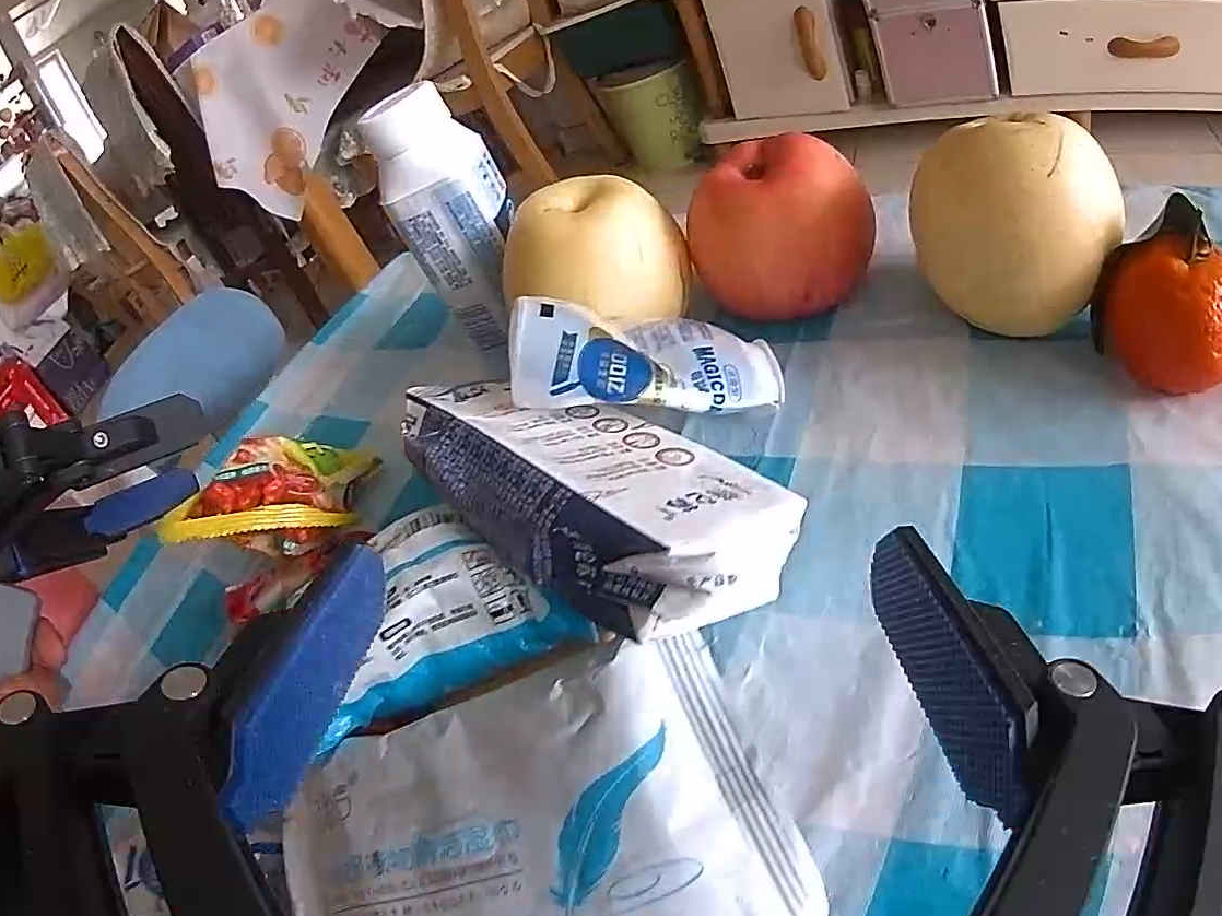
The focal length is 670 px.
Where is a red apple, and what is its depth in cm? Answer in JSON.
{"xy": [779, 226], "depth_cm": 23.2}
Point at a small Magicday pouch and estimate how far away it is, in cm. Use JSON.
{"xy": [637, 363], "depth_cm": 20.4}
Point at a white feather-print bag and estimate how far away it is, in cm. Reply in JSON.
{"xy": [550, 838], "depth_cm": 12.0}
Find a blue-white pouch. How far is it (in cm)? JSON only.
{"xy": [451, 620], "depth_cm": 16.9}
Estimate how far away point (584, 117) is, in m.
1.580
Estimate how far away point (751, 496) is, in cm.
16.0
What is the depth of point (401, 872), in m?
0.122
